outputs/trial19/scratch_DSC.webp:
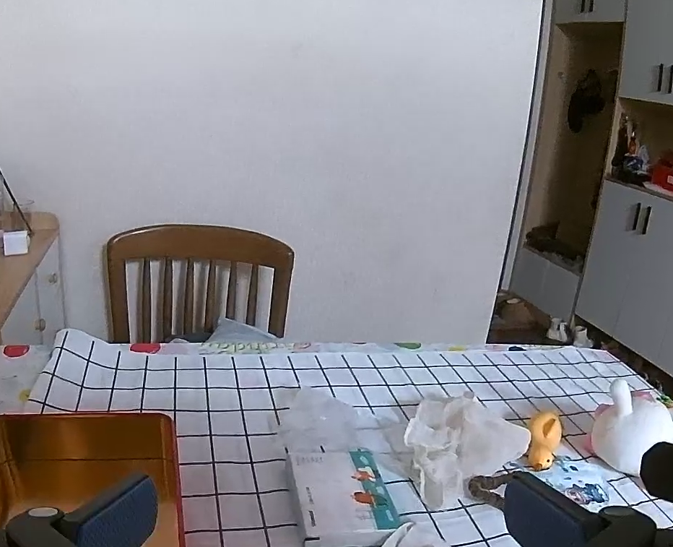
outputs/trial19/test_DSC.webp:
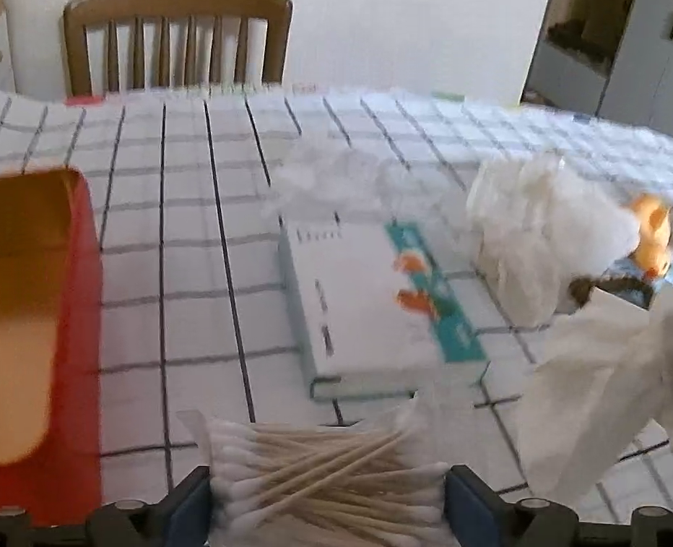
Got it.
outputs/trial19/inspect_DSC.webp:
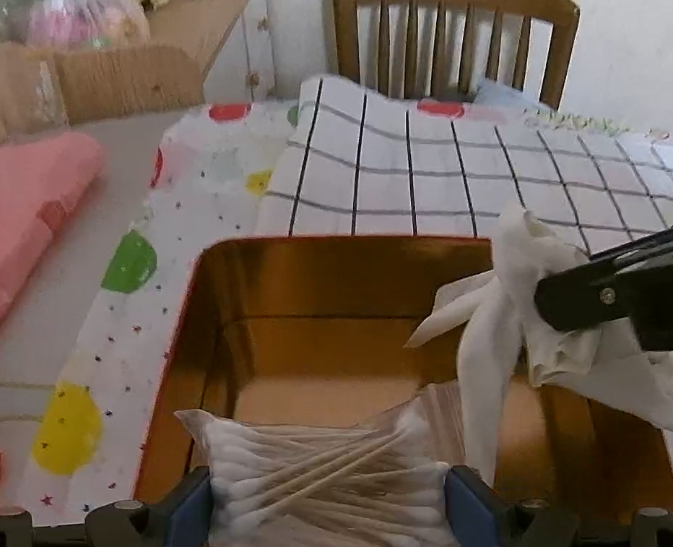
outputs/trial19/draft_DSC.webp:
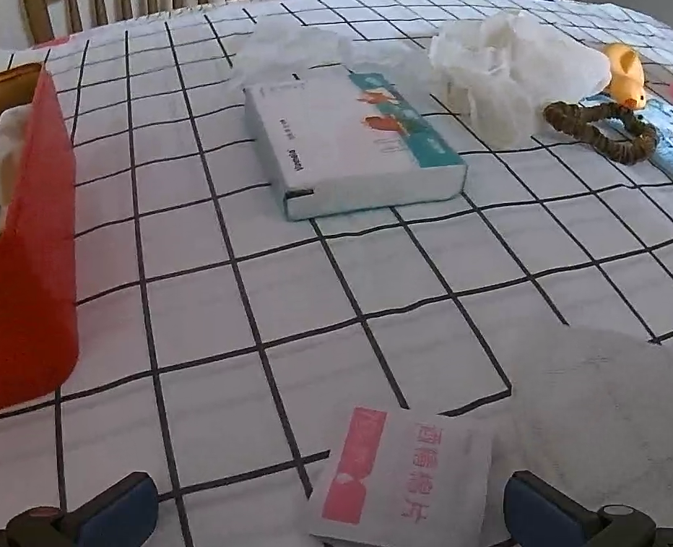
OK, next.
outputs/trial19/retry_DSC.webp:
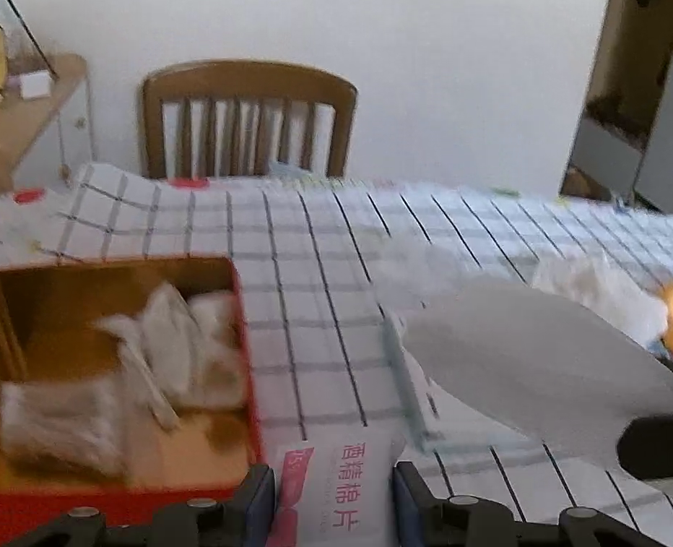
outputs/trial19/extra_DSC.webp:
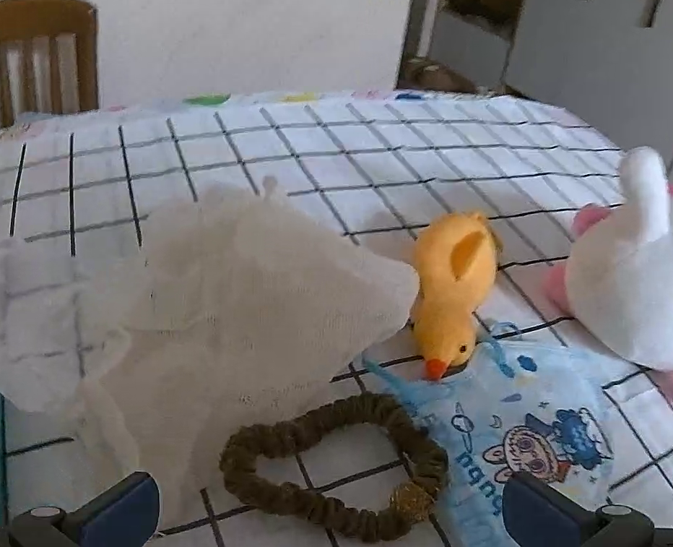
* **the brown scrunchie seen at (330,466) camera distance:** 0.2 m
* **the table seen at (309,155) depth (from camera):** 0.4 m
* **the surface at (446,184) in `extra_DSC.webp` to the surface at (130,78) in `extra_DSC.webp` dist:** 0.9 m
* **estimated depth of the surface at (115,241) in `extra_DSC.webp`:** 0.3 m
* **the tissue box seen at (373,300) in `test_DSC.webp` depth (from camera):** 0.3 m
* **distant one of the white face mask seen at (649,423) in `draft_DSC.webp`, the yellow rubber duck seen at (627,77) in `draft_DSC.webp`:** The yellow rubber duck
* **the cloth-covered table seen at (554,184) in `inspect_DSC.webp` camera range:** 0.4 m
